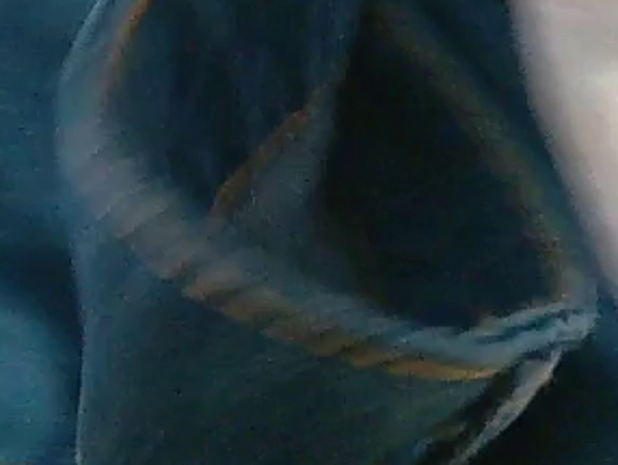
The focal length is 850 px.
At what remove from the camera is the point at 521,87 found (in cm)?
19.9

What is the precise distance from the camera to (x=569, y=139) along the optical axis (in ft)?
0.66

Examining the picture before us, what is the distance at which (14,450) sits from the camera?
0.22 m

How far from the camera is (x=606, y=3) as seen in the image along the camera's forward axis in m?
0.20

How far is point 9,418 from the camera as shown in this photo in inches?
8.57
